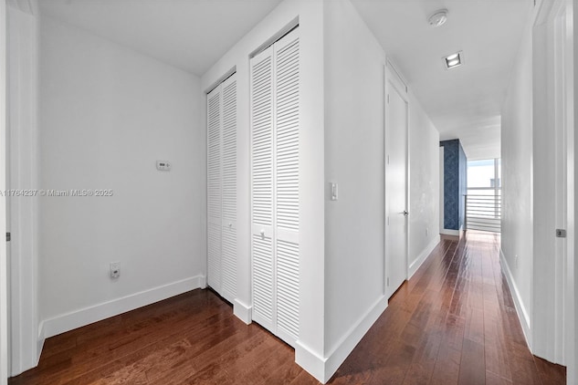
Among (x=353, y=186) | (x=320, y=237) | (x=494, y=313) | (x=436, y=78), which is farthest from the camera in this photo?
(x=436, y=78)

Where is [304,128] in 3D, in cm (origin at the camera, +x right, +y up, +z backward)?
(10, 42, -148)

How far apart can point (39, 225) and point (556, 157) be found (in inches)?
144

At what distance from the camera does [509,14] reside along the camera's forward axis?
1.77 m

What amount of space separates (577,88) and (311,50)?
1178 millimetres

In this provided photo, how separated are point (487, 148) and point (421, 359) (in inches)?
298

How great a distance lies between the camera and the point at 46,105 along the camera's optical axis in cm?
178

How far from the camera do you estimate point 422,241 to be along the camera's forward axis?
12.5 ft

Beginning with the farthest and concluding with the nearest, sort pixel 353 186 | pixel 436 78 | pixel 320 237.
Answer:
pixel 436 78
pixel 353 186
pixel 320 237

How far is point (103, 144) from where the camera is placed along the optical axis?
2.06 meters

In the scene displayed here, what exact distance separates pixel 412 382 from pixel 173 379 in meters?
1.44

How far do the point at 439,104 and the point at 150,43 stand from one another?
4.01 metres

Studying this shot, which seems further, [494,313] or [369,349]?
[494,313]

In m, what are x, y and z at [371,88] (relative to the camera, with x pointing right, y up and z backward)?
(0.72, 0.92, -1.99)

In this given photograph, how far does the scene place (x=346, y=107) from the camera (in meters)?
1.61

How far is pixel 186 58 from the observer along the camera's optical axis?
7.83ft

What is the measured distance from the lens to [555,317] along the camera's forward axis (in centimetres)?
149

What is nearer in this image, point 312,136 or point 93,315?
point 312,136

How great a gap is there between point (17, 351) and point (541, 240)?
11.6 ft

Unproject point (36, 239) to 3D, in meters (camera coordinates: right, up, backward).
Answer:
(-1.78, -0.33, -1.57)

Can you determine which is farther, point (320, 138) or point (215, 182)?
point (215, 182)

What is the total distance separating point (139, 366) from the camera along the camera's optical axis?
57.9 inches

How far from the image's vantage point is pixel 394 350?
5.29 feet
